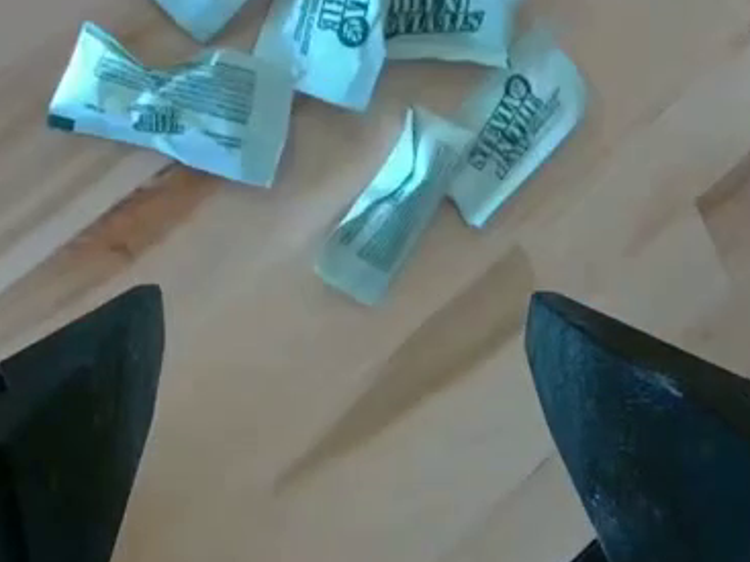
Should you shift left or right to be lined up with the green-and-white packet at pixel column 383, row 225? Right.
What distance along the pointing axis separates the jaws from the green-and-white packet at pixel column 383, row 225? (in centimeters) ~9 centimeters.
